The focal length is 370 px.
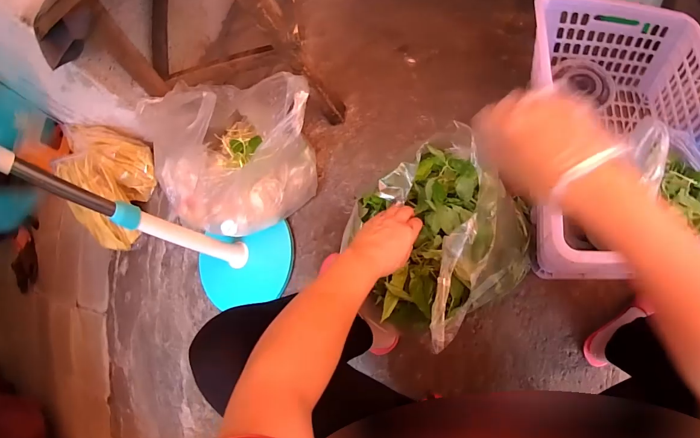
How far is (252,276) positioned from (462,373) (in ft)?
1.660

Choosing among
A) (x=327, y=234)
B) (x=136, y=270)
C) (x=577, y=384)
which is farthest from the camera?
(x=136, y=270)

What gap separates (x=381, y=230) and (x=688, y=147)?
0.505 m

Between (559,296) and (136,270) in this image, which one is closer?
(559,296)

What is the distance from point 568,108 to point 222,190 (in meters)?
0.619

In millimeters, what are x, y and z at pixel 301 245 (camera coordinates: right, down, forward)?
(-109, 58, 831)

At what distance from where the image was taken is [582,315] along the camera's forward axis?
60.0 cm

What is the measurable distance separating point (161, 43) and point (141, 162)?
1.060ft

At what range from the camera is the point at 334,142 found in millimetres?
865

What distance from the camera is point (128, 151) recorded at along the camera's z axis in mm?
872

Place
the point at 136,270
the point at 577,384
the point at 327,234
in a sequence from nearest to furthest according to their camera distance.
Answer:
the point at 577,384, the point at 327,234, the point at 136,270

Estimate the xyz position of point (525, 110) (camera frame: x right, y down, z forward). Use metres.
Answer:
(0.128, -0.084, 0.248)

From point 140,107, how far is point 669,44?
117.1 centimetres

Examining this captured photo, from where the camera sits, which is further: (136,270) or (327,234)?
(136,270)

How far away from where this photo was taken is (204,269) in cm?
87.6

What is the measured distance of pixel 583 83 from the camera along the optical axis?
1.896 feet

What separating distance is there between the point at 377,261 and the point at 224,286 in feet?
1.741

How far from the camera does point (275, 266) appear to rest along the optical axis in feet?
2.686

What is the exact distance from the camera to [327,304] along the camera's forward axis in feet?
1.223

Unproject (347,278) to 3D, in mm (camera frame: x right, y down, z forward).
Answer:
(-4, 67, 418)

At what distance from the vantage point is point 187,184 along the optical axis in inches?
29.68

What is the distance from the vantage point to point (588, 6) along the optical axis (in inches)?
19.46
